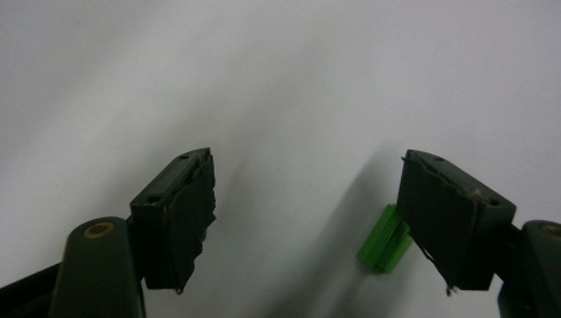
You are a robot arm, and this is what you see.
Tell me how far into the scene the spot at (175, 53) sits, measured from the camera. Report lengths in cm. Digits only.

12.7

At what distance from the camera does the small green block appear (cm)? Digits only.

10.5

